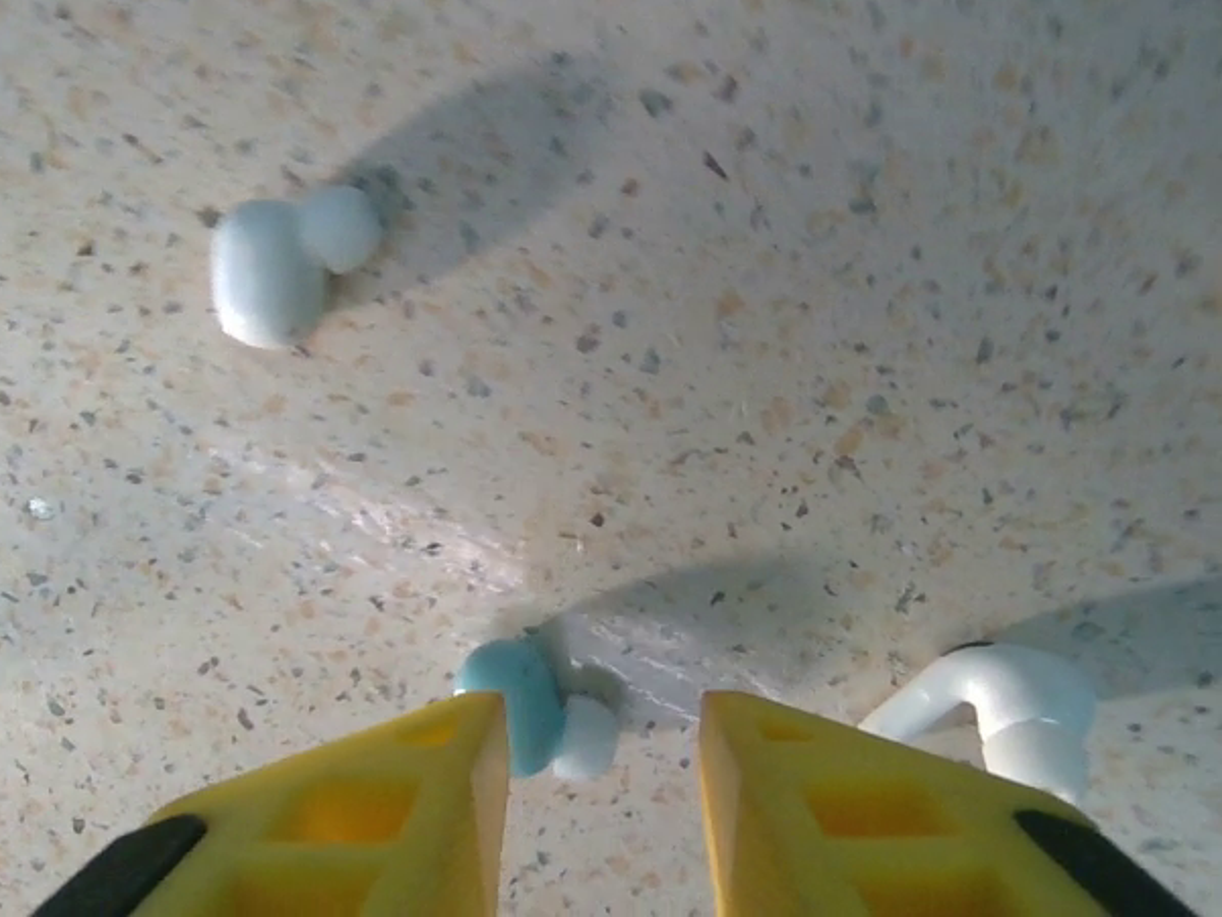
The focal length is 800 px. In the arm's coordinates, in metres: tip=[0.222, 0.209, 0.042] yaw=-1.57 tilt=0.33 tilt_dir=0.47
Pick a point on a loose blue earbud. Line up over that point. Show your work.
Loose blue earbud: at (527, 704)
Spot straight below the gripper: (633, 621)
Gap right in the picture ≈ -0.015 m
Gap up in the picture ≈ -0.009 m
Picture right, in the arm's axes = (cos(yaw), sin(yaw)) = (cos(-1.57), sin(-1.57)) = (0.001, -1.000)
Picture up, in the arm's axes = (-sin(yaw), cos(yaw)) = (1.000, 0.001)
Move = gap right * picture right + gap up * picture up = -0.015 * (0.001, -1.000) + (-0.009) * (1.000, 0.001) = (-0.009, 0.015) m
Goal = tip + move = (0.222, 0.209) + (-0.009, 0.015) = (0.213, 0.224) m
Length of the move = sqrt((-0.009)^2 + 0.015^2) = 0.017 m
Lined up already (within 0.02 m)? 0.017 < 0.02, so yes
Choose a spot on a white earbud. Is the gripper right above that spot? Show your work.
White earbud: at (1005, 710)
Spot straight below the gripper: (633, 621)
Gap right in the picture ≈ 0.052 m
Gap up in the picture ≈ -0.005 m
Picture right, in the arm's axes = (cos(yaw), sin(yaw)) = (cos(-1.57), sin(-1.57)) = (0.001, -1.000)
Picture up, in the arm's axes = (-sin(yaw), cos(yaw)) = (1.000, 0.001)
Move = gap right * picture right + gap up * picture up = 0.052 * (0.001, -1.000) + (-0.005) * (1.000, 0.001) = (-0.005, -0.052) m
Goal = tip + move = (0.222, 0.209) + (-0.005, -0.052) = (0.217, 0.157) m
Length of the move = sqrt((-0.005)^2 + (-0.052)^2) = 0.052 m
Lined up (within 0.02 m)? 0.052 >= 0.02, so no
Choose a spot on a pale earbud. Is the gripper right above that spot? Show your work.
Pale earbud: at (273, 267)
Spot straight below the gripper: (633, 621)
Gap right in the picture ≈ -0.049 m
Gap up in the picture ≈ 0.055 m
Picture right, in the arm's axes = (cos(yaw), sin(yaw)) = (cos(-1.57), sin(-1.57)) = (0.001, -1.000)
Picture up, in the arm's axes = (-sin(yaw), cos(yaw)) = (1.000, 0.001)
Move = gap right * picture right + gap up * picture up = -0.049 * (0.001, -1.000) + 0.055 * (1.000, 0.001) = (0.055, 0.049) m
Goal = tip + move = (0.222, 0.209) + (0.055, 0.049) = (0.277, 0.258) m
Length of the move = sqrt(0.055^2 + 0.049^2) = 0.074 m
Lined up (within 0.02 m)? 0.074 >= 0.02, so no
